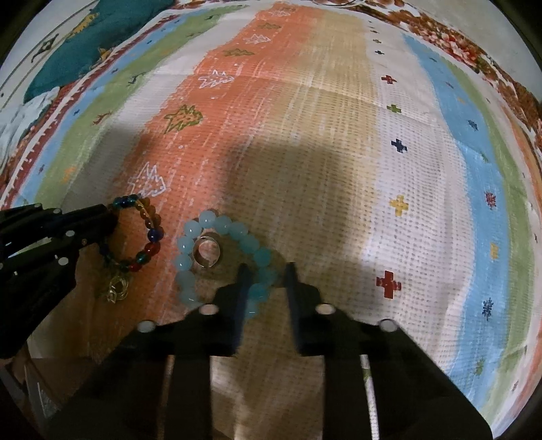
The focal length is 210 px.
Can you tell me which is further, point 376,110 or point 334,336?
point 376,110

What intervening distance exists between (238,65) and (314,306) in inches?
9.80

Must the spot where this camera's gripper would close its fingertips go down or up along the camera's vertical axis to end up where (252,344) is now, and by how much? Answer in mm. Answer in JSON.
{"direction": "down", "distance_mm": 35}

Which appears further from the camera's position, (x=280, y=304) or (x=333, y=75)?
(x=333, y=75)

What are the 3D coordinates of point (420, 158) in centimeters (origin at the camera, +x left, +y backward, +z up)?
(-13.2, -14.2, 5.5)

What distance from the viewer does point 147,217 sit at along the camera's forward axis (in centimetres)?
13.1

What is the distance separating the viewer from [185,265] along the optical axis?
0.12 m

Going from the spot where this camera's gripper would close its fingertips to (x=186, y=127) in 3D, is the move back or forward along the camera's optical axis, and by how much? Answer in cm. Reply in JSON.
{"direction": "forward", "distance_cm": 2.9}

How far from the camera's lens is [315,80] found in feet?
0.58

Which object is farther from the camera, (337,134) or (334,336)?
(337,134)

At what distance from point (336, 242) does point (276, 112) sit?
0.385 feet

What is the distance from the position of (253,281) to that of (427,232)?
12.9 cm

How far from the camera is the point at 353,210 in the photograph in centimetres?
13.0

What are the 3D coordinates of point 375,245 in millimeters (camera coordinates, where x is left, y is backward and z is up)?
(-68, -122, -16)

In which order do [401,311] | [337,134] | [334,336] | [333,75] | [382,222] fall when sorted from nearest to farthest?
[334,336], [401,311], [382,222], [337,134], [333,75]

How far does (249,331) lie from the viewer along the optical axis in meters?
0.11

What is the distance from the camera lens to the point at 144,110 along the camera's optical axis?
171mm

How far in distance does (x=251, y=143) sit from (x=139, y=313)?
0.486 feet

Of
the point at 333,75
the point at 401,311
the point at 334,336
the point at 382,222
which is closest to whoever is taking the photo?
the point at 334,336

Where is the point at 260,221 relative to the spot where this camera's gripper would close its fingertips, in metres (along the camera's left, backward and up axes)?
(0.007, -0.001, 0.037)

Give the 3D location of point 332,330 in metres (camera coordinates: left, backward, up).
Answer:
(-0.023, -0.066, -0.040)

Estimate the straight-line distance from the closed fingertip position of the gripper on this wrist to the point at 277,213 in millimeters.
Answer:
42

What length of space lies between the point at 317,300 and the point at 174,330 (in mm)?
60

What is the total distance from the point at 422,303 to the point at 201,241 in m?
0.15

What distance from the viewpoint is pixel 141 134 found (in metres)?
0.16

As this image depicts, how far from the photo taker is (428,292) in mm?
107

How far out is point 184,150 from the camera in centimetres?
14.9
